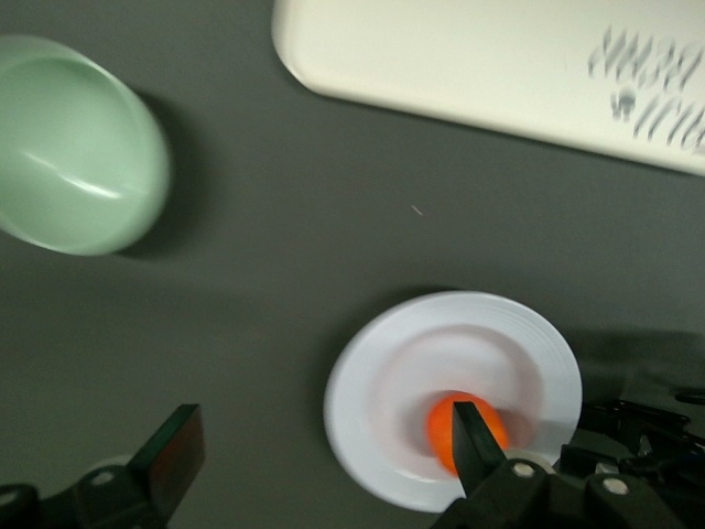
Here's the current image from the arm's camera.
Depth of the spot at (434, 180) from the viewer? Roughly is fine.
349 millimetres
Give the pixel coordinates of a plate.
(486, 331)
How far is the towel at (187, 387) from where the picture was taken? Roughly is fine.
I can't spot any towel.
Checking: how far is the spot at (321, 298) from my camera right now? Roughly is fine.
375 millimetres
